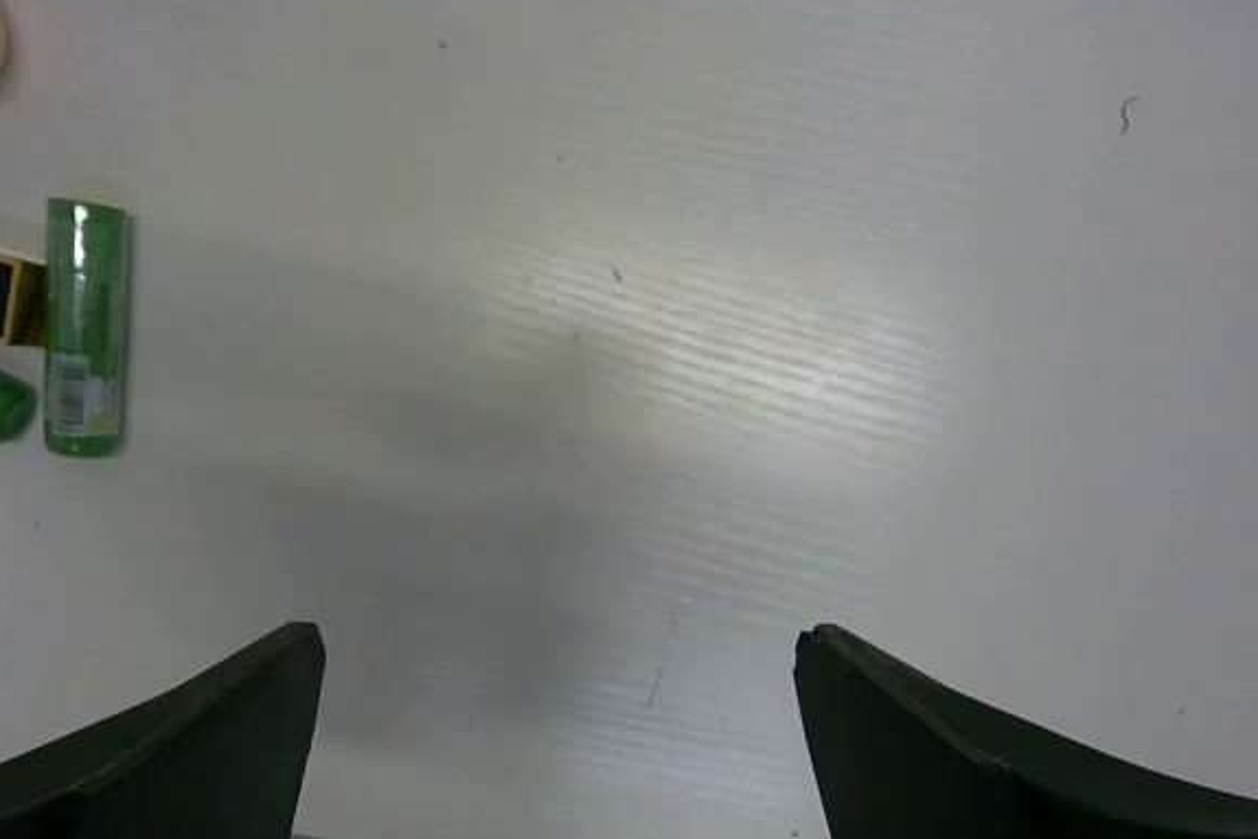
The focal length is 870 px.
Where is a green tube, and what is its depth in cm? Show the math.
Position in the image: (86, 325)
Edges: (85, 456), (90, 205)
Size in pixels = sqrt((90 - 85)^2 + (456 - 205)^2) = 251 px
True size ≈ 6.6 cm
Depth = focal length * true size / size in pixels = 870 * 6.6 / 251 = 22.9 cm
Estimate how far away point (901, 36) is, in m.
0.23
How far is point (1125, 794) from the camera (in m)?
0.07
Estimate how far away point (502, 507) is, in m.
0.25
